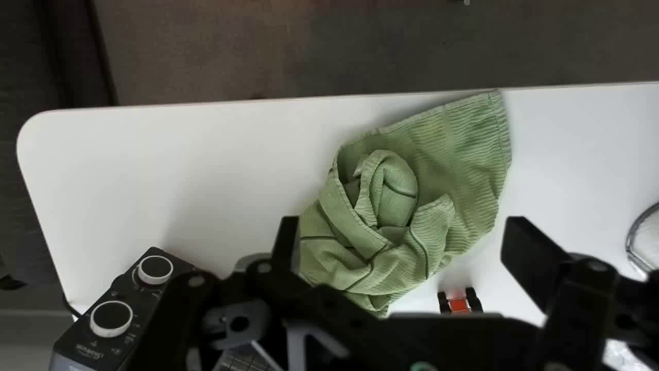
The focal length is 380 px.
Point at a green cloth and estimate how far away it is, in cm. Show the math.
Pixel: (401, 213)
Opposite edges: (361, 135), (456, 255)
Apparent size = sqrt((456 - 361)^2 + (255 - 135)^2) = 153 px
Real size: about 20.2 cm
Depth = focal length * real size / apparent size = 380 * 20.2 / 153 = 50.2 cm
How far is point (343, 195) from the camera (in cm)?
46.2
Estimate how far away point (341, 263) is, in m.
0.482
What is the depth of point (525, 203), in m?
0.495
